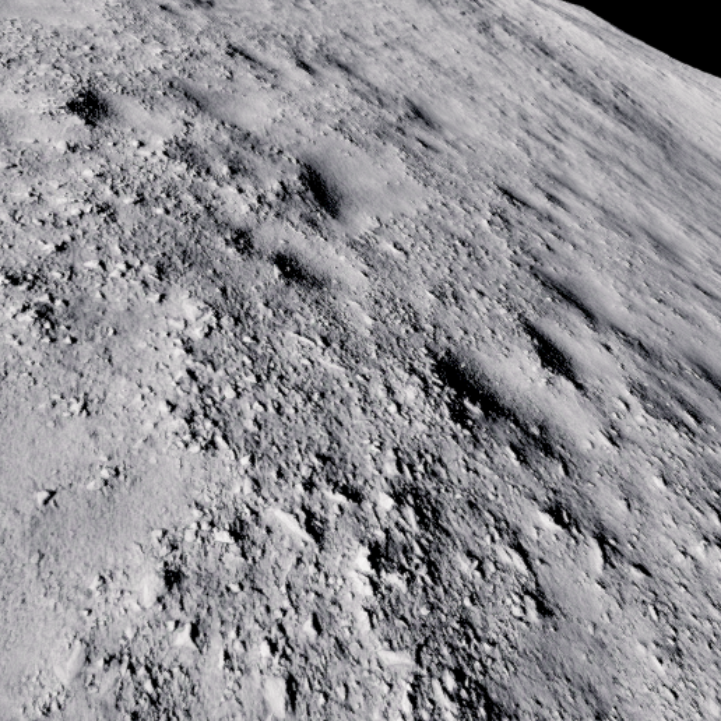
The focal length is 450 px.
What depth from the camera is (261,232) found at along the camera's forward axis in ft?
10.4

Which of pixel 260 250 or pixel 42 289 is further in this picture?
pixel 260 250

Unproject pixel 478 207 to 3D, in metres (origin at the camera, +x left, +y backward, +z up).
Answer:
(-1.32, -5.14, 1.73)

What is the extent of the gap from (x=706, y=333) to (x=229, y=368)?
16.9 ft

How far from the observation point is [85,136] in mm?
3199

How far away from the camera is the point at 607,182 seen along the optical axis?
340 inches

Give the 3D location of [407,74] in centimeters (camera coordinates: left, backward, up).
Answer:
(-87, -866, 546)

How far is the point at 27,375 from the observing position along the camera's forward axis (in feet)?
5.70

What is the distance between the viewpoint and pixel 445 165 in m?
5.79

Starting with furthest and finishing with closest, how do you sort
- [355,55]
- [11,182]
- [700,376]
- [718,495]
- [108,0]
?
[355,55] > [108,0] > [700,376] > [718,495] > [11,182]

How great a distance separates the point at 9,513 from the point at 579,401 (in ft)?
10.3

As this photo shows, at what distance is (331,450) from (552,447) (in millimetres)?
1399

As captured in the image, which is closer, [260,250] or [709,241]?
[260,250]

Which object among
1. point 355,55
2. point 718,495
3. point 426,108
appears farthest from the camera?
point 355,55

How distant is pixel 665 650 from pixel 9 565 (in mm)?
2540

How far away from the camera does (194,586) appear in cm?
145

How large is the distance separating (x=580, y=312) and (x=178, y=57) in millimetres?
5115

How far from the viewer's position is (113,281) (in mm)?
2282

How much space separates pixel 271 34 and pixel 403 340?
7.07 m

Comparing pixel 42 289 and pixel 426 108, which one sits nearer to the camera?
pixel 42 289

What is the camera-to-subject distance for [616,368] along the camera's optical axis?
3.67m

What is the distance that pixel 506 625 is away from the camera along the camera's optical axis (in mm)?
1775

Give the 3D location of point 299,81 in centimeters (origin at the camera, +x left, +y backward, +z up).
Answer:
(83, -602, 374)
